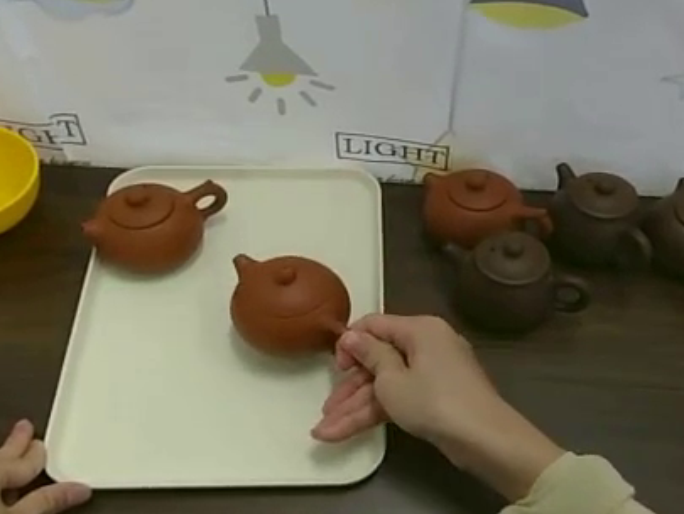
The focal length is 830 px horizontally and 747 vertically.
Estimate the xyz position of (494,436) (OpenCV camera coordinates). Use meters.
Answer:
(0.083, 0.108, 0.439)

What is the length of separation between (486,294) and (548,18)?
207 mm

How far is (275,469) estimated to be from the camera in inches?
20.86

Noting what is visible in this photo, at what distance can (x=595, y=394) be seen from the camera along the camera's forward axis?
1.864 feet

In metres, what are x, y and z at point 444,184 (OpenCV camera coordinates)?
(0.079, -0.060, 0.629)

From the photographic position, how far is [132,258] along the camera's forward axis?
632 millimetres

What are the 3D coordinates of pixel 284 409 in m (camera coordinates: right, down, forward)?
(-0.038, 0.115, 0.566)

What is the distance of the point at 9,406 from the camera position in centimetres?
58.9

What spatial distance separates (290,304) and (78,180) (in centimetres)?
30.0

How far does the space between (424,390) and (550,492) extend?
93 millimetres

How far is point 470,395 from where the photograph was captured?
451 mm

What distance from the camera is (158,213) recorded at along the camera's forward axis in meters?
0.627

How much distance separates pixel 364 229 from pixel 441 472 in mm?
227

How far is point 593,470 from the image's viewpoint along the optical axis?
16.22 inches

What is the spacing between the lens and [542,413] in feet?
1.836

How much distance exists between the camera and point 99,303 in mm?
634
